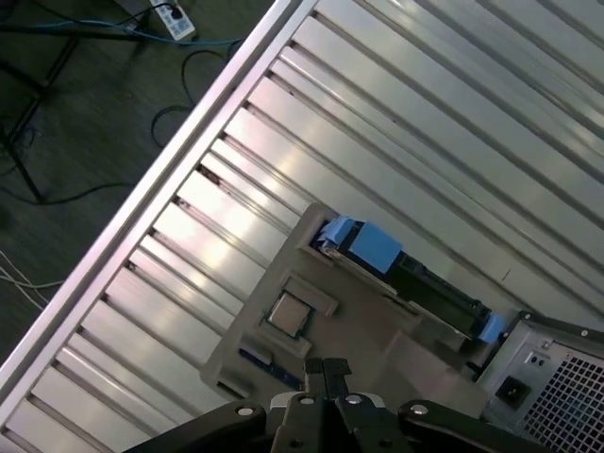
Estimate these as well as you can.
Depth to pixel <333, 352>, please.
A) 36.6 centimetres
B) 23.2 centimetres
A)
Tell me the distance from the camera to pixel <188, 53>.
A) 180.1 centimetres
B) 122.0 centimetres
B)
Depth difference? pixel <289, 285> vs. pixel <420, 377>.
A) 8.5 centimetres
B) 4.4 centimetres
A)
Which one is deeper in the image, pixel <471, 354> or pixel <418, 32>?
A) pixel <471, 354>
B) pixel <418, 32>
B)
What's the range from the camera to pixel <585, 292>?
A) 38.6 centimetres
B) 20.8 centimetres
A)
Tell me the distance between pixel <188, 53> and pixel <420, 377>.
A) 125.6 centimetres
B) 60.4 centimetres
A)
